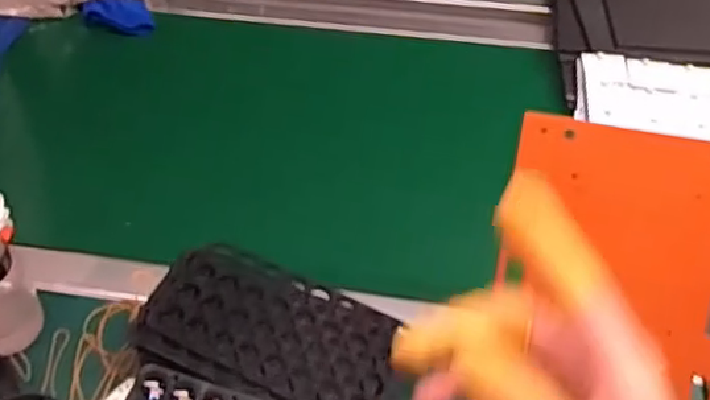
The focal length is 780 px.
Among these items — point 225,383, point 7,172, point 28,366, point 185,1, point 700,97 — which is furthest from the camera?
point 7,172

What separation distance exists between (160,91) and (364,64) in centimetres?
27.4

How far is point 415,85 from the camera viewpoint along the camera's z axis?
104.5cm

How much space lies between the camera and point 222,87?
3.366ft

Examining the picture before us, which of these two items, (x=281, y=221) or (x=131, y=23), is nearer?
(x=131, y=23)

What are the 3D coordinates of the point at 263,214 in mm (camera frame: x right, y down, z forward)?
(-127, 20, 1073)

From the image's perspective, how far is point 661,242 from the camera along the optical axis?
55.1 cm

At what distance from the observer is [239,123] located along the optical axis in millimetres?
1046

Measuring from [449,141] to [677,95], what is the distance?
289 millimetres

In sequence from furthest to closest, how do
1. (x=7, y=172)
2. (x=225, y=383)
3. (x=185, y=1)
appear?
1. (x=7, y=172)
2. (x=185, y=1)
3. (x=225, y=383)

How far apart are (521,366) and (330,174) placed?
0.769 meters

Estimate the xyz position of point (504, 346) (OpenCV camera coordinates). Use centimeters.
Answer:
(5.9, 5.8, 32.4)

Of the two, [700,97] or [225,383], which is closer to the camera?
[225,383]

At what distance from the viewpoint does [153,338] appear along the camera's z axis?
61.2cm

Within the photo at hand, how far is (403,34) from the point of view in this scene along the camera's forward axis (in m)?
1.034

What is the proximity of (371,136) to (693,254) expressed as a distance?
570 mm

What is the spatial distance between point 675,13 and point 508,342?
79.5 cm

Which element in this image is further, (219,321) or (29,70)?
(29,70)

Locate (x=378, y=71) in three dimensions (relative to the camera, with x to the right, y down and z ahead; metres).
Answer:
(0.030, -0.172, 1.044)

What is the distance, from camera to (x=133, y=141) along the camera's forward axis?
3.405 ft

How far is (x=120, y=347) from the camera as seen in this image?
666mm

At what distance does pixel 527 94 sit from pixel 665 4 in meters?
0.200

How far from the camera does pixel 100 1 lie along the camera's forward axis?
97.7cm
